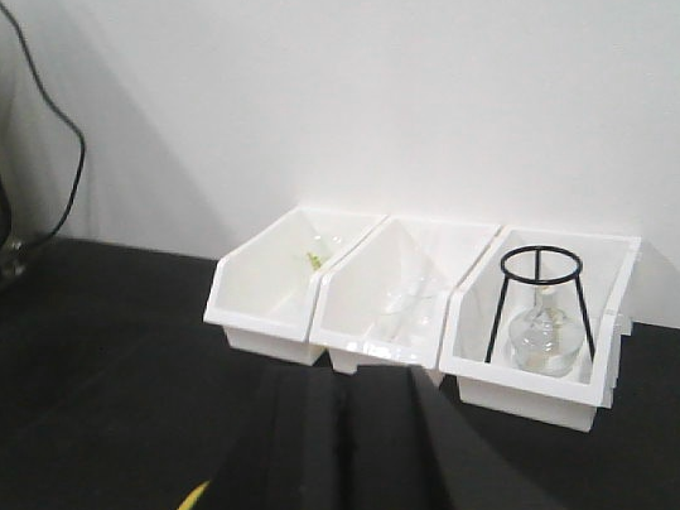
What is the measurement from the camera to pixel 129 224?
1.165 meters

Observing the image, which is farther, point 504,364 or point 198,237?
point 198,237

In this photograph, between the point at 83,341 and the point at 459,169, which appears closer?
the point at 459,169

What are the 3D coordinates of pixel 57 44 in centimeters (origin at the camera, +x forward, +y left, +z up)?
(105.0, 47.7, 35.6)

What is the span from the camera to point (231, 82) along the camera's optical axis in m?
0.904

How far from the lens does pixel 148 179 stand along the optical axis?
1086 mm

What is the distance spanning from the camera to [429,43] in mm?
732

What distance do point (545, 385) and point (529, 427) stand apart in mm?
64

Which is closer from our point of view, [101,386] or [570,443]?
[570,443]

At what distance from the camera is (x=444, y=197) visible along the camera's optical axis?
0.813 metres

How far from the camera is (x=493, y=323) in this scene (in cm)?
67.7

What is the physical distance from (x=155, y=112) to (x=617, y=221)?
2.321ft

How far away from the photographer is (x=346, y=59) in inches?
31.31

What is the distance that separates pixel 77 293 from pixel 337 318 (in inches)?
20.82

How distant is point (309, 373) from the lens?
0.113 m

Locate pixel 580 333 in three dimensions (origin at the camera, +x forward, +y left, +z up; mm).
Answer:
(653, -251, -82)

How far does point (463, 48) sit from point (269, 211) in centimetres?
40.3

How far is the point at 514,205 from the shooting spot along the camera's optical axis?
77.0 cm

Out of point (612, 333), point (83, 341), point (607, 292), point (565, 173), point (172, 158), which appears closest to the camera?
point (612, 333)

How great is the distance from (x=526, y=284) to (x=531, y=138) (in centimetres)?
18.3

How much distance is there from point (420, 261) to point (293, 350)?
221mm

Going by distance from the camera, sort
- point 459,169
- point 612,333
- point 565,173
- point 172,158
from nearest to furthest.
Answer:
point 612,333 < point 565,173 < point 459,169 < point 172,158

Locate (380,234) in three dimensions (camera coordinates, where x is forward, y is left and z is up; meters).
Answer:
(0.819, -0.053, 0.027)
